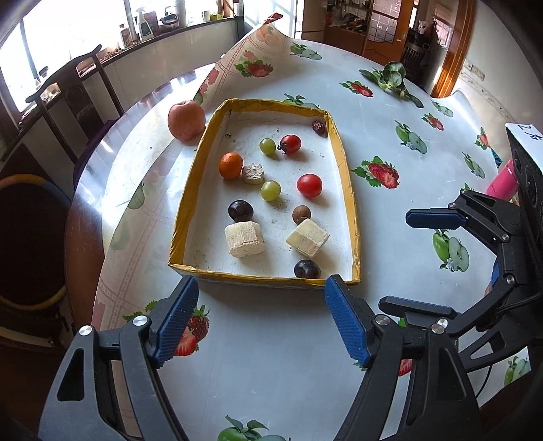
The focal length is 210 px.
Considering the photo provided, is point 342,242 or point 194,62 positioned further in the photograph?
point 194,62

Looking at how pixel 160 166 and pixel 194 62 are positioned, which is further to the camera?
pixel 194 62

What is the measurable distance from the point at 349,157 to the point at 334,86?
0.730 feet

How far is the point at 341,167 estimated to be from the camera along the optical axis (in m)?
0.265

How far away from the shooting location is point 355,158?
315mm

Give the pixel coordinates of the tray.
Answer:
(346, 190)

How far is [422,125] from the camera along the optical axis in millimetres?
376

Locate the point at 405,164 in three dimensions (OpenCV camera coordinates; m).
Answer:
(0.270, -0.109, 0.315)

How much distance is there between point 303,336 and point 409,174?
1.064 ft

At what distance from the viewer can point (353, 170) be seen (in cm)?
30.1

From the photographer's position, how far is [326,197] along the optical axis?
10.55 inches

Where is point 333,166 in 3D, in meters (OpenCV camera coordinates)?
(0.108, -0.084, 0.296)

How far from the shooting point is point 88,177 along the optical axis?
13.84 inches

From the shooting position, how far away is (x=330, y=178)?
11.21 inches

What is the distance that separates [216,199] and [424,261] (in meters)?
0.293

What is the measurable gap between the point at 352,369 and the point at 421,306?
125 mm

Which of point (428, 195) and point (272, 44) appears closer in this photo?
point (428, 195)

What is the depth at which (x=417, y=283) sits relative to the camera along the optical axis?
201mm
